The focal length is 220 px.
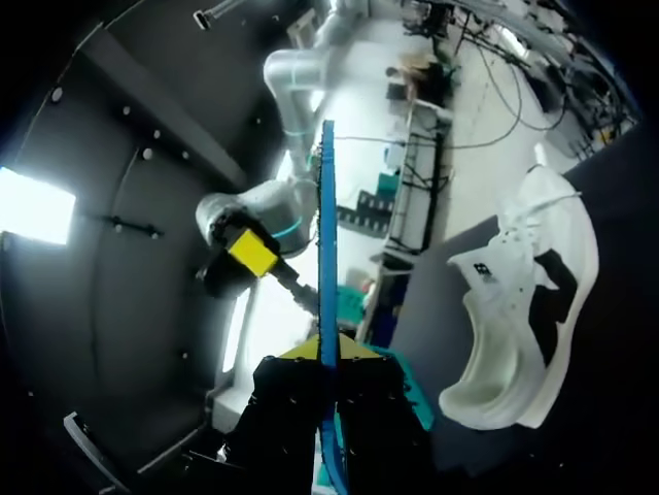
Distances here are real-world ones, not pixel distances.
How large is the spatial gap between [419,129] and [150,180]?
13.453ft

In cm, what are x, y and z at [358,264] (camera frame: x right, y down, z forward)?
(41.6, 16.8, 315.7)

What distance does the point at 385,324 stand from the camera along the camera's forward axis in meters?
2.614

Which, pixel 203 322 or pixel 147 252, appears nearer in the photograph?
pixel 147 252

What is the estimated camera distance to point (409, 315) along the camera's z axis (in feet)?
2.482

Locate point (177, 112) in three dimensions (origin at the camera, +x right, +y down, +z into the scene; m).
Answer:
(-1.485, -1.361, 1.390)

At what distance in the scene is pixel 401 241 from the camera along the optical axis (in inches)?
121.51

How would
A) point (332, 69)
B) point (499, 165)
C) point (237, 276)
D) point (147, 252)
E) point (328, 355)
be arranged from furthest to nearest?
1. point (147, 252)
2. point (499, 165)
3. point (332, 69)
4. point (237, 276)
5. point (328, 355)

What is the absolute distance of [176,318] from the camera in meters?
2.455

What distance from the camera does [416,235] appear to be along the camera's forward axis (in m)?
3.080

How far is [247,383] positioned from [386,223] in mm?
3503

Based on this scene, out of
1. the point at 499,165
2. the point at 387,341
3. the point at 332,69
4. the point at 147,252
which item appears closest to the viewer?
the point at 332,69

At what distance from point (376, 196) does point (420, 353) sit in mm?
2563

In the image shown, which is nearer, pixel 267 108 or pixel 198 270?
pixel 198 270

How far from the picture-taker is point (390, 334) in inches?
101.03

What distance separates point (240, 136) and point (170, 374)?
12.857 feet

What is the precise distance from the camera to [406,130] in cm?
293.8

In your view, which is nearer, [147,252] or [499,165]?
[499,165]

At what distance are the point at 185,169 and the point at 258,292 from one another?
7.059 ft

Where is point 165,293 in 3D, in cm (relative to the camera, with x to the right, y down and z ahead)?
(-215.3, 52.6, 220.7)

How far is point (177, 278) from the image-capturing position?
2.421m

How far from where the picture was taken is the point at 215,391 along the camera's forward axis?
276.8 cm

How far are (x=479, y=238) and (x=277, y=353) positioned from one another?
343.3 centimetres
